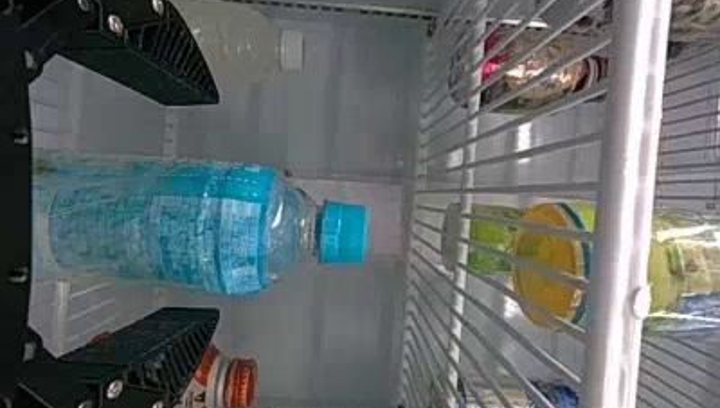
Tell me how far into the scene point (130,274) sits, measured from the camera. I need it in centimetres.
About 16.9cm.
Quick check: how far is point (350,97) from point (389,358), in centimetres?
Looks like 31.9cm.
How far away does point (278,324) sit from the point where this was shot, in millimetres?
I'd say 470mm.
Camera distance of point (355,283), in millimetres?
It's about 472mm away.
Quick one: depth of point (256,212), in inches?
6.5in.
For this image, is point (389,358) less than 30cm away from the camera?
no
